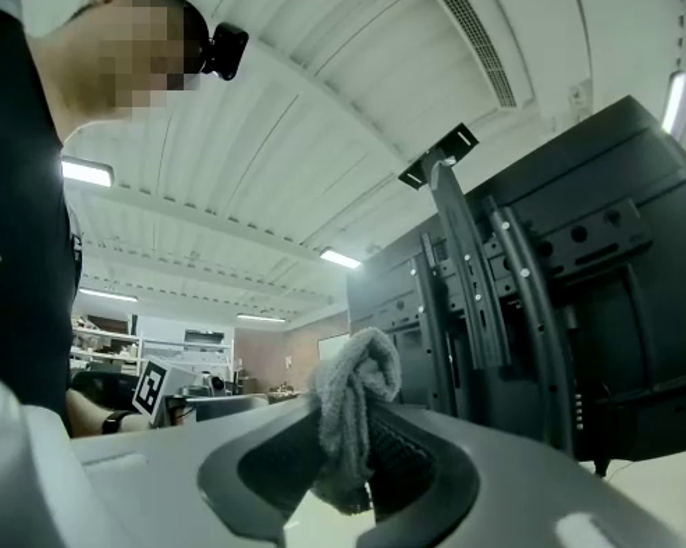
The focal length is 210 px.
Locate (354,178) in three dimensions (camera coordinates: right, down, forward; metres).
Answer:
(0.106, -0.930, 1.968)

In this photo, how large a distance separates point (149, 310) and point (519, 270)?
225.98 inches

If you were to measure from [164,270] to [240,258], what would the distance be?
1351mm

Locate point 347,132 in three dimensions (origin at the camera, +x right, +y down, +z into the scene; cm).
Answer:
(3.1, -112.8, 152.5)

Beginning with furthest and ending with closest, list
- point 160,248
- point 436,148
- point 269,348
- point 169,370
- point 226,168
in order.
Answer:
point 269,348
point 160,248
point 226,168
point 436,148
point 169,370

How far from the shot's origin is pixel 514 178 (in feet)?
1.416

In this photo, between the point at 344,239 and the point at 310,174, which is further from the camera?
the point at 344,239

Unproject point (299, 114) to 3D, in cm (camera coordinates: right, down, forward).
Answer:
(-31.7, -118.4, 135.8)

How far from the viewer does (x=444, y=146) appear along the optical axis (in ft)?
1.757

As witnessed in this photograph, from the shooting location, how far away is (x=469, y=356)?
1.348 ft

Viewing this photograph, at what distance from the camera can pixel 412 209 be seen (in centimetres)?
238.9

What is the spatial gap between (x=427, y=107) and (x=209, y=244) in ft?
9.725

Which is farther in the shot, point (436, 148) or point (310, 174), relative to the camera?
point (310, 174)

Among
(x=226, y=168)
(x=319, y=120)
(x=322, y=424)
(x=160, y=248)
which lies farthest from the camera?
(x=160, y=248)

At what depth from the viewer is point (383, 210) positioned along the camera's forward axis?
240.7 centimetres

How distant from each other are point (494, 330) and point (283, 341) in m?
5.753

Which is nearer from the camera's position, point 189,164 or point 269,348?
point 189,164

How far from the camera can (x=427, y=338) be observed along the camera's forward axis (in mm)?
411

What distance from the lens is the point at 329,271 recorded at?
376.8 centimetres

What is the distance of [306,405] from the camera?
8.2cm

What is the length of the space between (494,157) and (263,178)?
2.233m

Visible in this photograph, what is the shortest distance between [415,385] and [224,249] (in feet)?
10.183

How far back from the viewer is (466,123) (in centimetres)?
139.2
